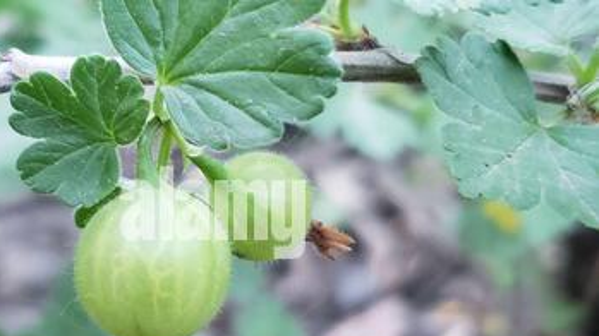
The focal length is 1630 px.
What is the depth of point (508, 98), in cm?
18.5
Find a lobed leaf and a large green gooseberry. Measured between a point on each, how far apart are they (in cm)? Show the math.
Lobed leaf: pixel (78, 129), depth ≈ 17.2 cm
Large green gooseberry: pixel (153, 266), depth ≈ 16.2 cm
Offset across the image ≈ 1.7 cm
Depth offset = 17.2 - 16.2 = 1.0 cm
Total distance = √(offset across the image² + depth offset²) = √(1.7² + 1.0²) = 2.0 cm
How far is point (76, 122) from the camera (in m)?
0.172
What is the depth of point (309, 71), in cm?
17.0
